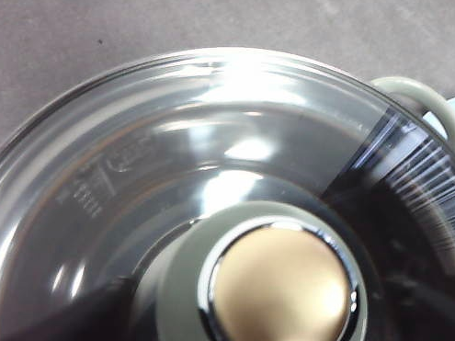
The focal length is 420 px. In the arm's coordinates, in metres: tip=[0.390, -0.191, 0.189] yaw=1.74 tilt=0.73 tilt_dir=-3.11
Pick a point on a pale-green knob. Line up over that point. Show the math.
Pale-green knob: pixel (277, 301)
Spot straight below the gripper: (260, 286)
Offset right in the picture ≈ 0.000 m
Offset up in the picture ≈ -0.009 m
Picture right, in the arm's axes = (cos(yaw), sin(yaw)) = (cos(1.74), sin(1.74)) = (-0.168, 0.986)
Picture up, in the arm's axes = (-sin(yaw), cos(yaw)) = (-0.986, -0.168)
Move = offset right · picture right + offset up · picture up = 0.000 · (-0.168, 0.986) + (-0.009) · (-0.986, -0.168) = (0.009, 0.002) m
Target = tip + move = (0.390, -0.191) + (0.009, 0.002) = (0.399, -0.189) m
Length of the move = √(0.009² + 0.002²) = 0.009 m
Already lined up (within 0.02 m)? 0.009 < 0.02, so yes
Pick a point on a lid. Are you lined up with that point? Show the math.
Lid: pixel (171, 164)
Spot straight below the gripper: (260, 286)
Offset right in the picture ≈ -0.037 m
Offset up in the picture ≈ 0.065 m
Picture right, in the arm's axes = (cos(yaw), sin(yaw)) = (cos(1.74), sin(1.74)) = (-0.168, 0.986)
Picture up, in the arm's axes = (-sin(yaw), cos(yaw)) = (-0.986, -0.168)
Move = offset right · picture right + offset up · picture up = -0.037 · (-0.168, 0.986) + 0.065 · (-0.986, -0.168) = (-0.058, -0.047) m
Target = tip + move = (0.390, -0.191) + (-0.058, -0.047) = (0.332, -0.238) m
Length of the move = √((-0.058)² + (-0.047)²) = 0.075 m
Lined up (within 0.02 m)? 0.075 ≥ 0.02, so no
